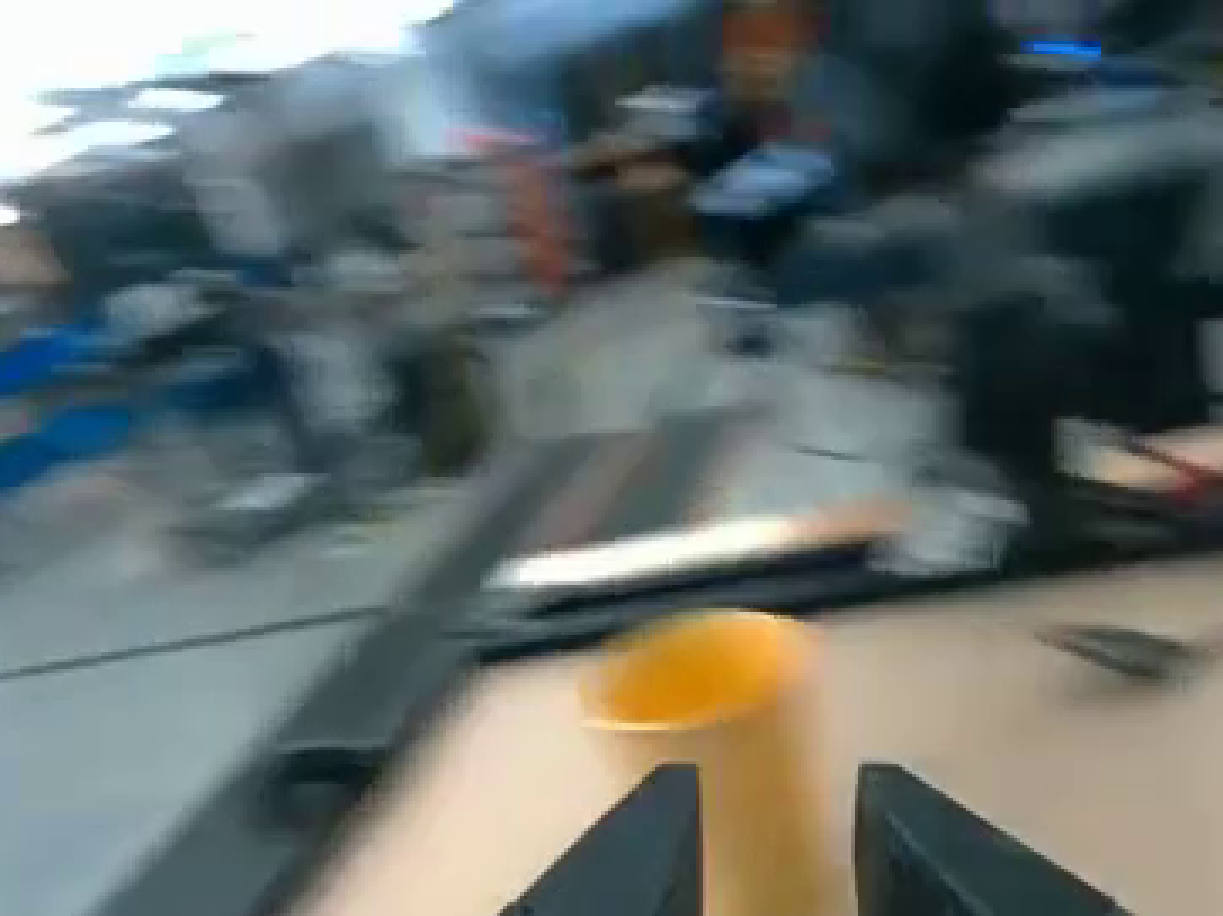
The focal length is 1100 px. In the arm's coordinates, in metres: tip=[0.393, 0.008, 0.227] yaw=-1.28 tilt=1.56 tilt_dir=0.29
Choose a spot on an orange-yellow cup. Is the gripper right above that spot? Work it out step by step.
Orange-yellow cup: pixel (704, 674)
Where the gripper would land: below the image
Gap right in the image ≈ -0.029 m
Gap up in the image ≈ 0.306 m
Image right, in the arm's axes = (cos(yaw), sin(yaw)) = (cos(-1.28), sin(-1.28)) = (0.287, -0.958)
Image up, in the arm's axes = (-sin(yaw), cos(yaw)) = (0.958, 0.287)
Move = gap right × image right + gap up × image up = -0.029 × (0.287, -0.958) + 0.306 × (0.958, 0.287) = (0.285, 0.116) m
New position = tip + move = (0.393, 0.008) + (0.285, 0.116) = (0.678, 0.124) m
Length of the move = √(0.285² + 0.116²) = 0.308 m
Lined up (within 0.02 m)? 0.308 ≥ 0.02, so no
